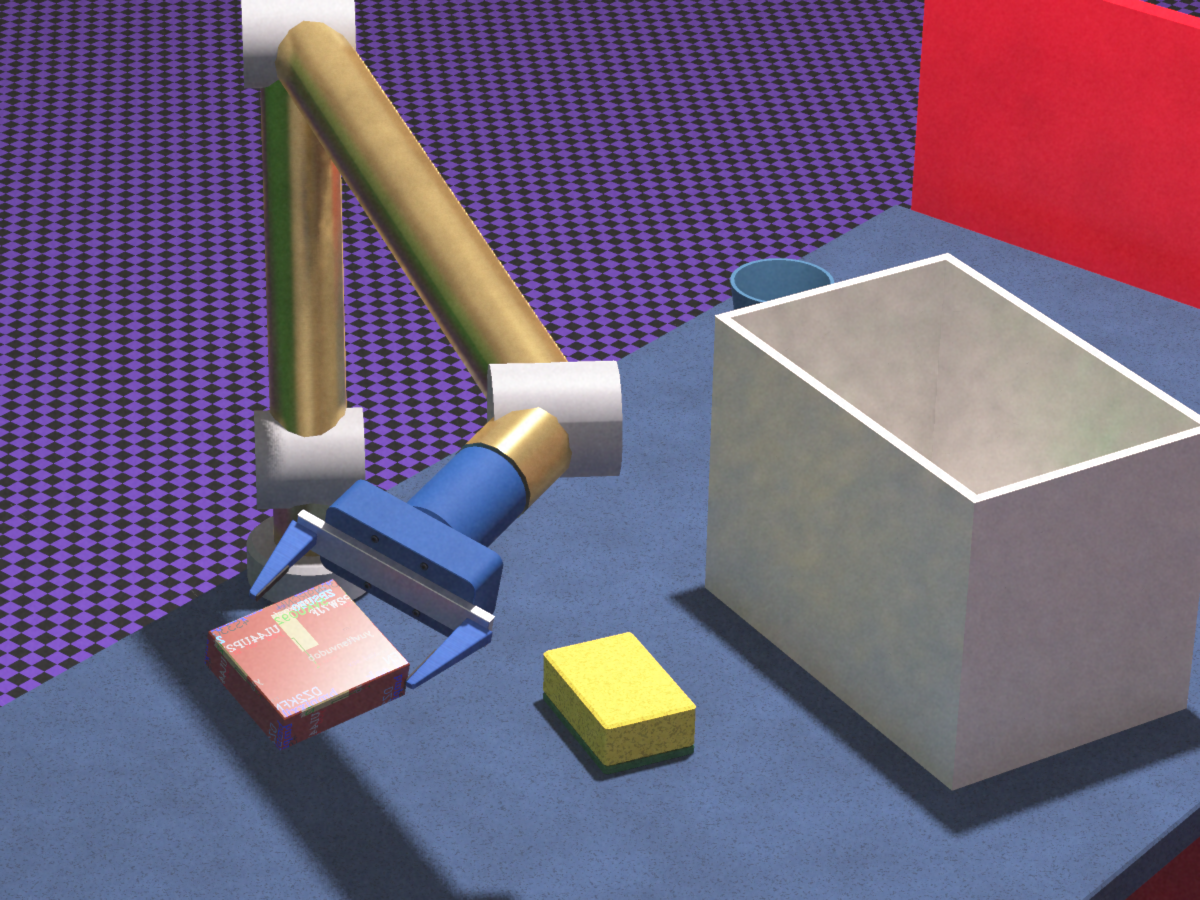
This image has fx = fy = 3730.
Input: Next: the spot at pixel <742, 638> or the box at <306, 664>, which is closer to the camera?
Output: The box at <306, 664>.
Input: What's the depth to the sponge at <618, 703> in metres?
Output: 2.48 meters.
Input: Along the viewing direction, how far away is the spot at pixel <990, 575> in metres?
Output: 2.40 meters.
